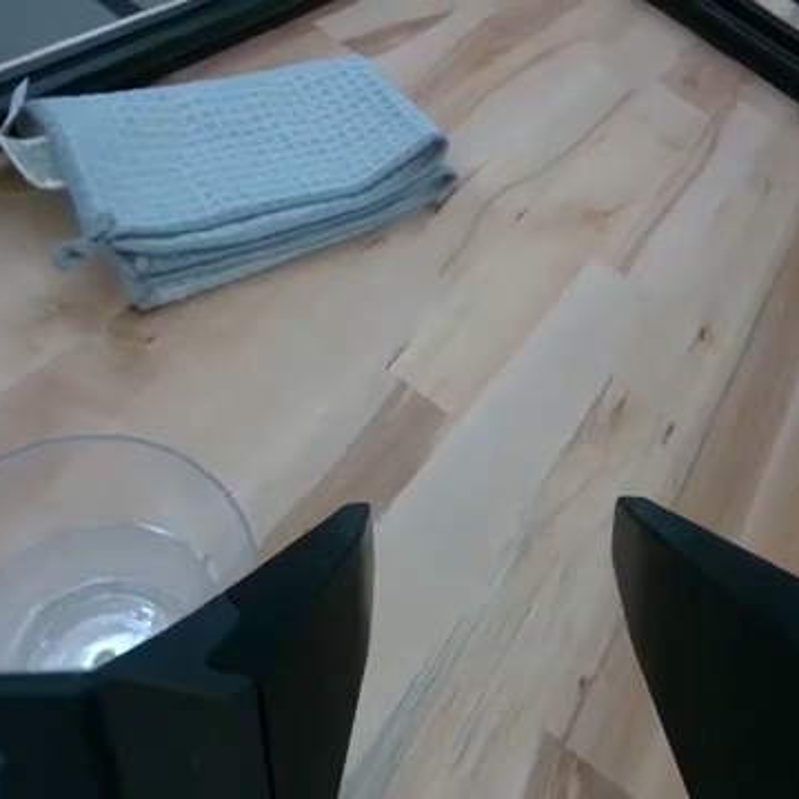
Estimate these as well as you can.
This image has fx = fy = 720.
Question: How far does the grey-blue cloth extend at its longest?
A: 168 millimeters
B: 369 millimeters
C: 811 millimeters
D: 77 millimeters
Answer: A

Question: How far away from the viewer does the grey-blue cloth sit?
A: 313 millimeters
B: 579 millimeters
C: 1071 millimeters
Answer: A

